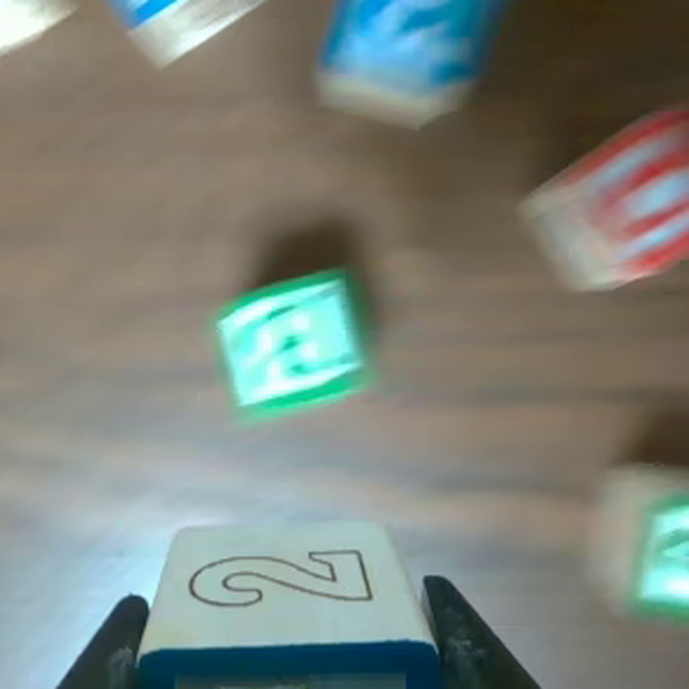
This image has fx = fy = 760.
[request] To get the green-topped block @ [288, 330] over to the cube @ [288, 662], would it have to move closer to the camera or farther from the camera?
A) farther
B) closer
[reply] B)
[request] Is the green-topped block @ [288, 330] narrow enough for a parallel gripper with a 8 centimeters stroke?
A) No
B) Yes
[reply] B)
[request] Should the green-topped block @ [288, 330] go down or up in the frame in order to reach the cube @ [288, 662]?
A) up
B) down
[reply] B)
